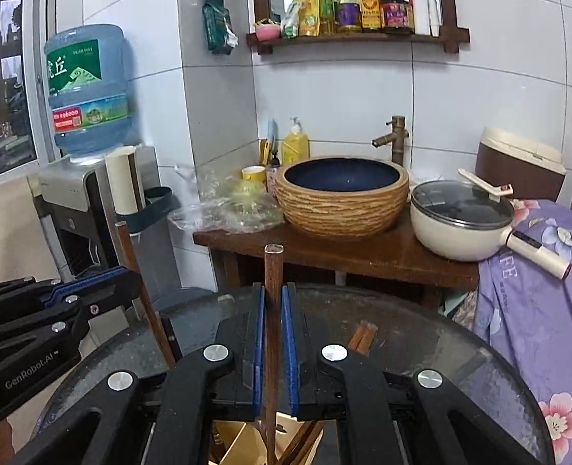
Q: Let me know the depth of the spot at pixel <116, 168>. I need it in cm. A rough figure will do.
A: 70 cm
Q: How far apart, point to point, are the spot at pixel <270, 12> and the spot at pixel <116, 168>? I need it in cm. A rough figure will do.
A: 78 cm
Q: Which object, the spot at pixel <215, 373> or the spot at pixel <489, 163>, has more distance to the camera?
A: the spot at pixel <489, 163>
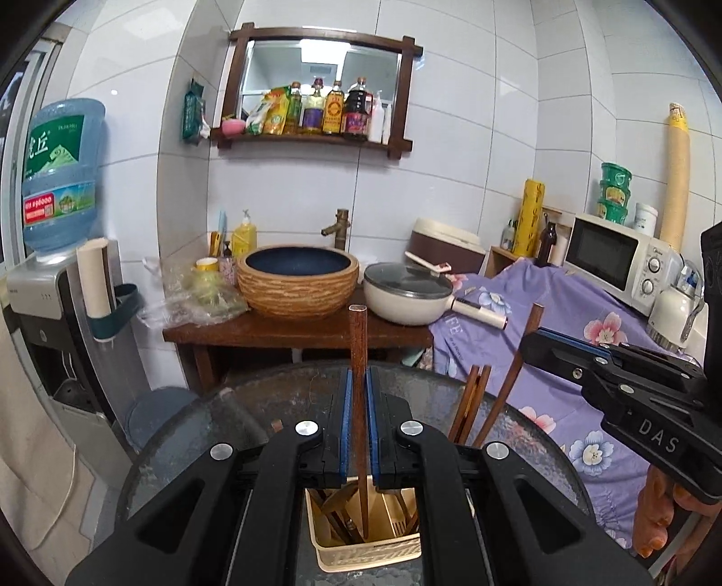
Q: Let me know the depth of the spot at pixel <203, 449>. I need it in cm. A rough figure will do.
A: 36 cm
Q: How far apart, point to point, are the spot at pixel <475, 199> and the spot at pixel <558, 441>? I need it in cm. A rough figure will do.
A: 102 cm
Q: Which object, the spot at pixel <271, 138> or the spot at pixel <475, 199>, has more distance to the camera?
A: the spot at pixel <475, 199>
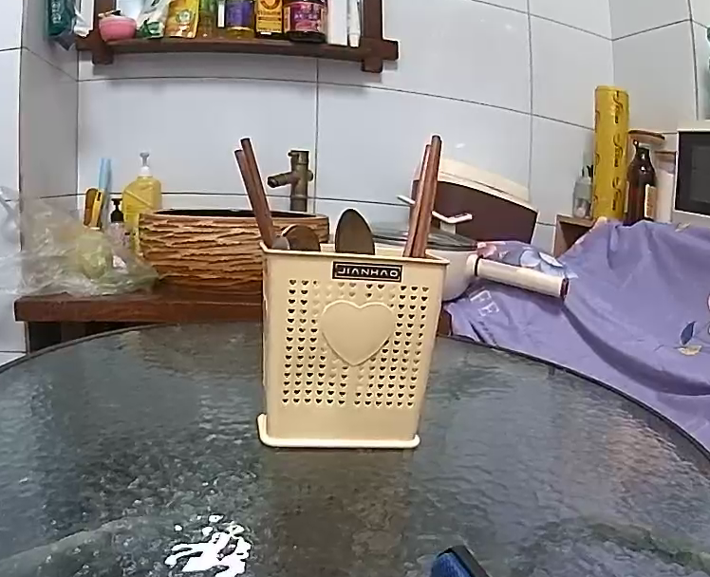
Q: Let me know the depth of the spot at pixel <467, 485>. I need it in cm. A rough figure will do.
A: 43 cm
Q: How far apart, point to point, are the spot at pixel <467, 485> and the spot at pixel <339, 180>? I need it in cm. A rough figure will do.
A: 112 cm
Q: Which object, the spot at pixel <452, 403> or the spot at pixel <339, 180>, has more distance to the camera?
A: the spot at pixel <339, 180>
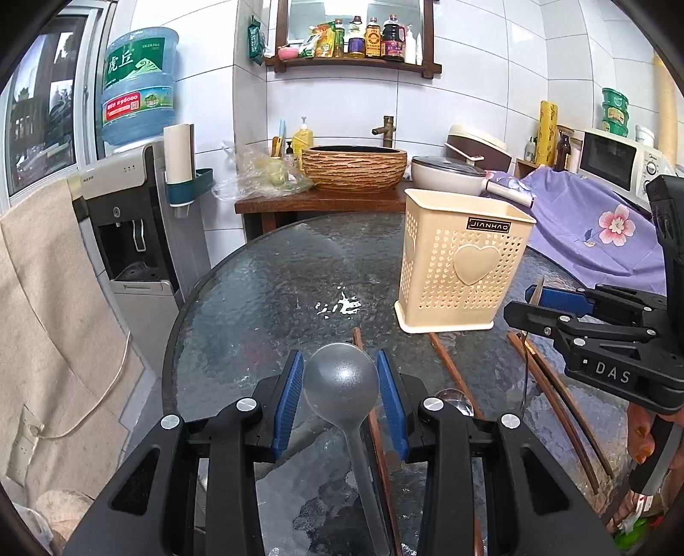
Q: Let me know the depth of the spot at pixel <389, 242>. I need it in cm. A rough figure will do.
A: 52 cm
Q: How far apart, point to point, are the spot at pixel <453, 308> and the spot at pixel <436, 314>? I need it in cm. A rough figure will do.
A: 2 cm
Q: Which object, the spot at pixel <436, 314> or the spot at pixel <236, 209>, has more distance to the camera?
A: the spot at pixel <236, 209>
